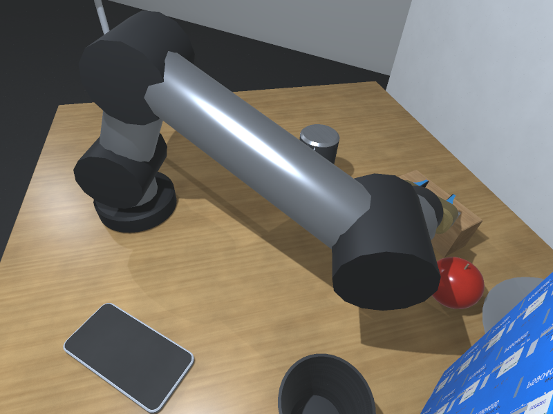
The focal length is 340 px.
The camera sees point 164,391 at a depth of 38 cm.
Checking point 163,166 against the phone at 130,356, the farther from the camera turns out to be point 163,166.
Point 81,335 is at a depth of 42 cm.
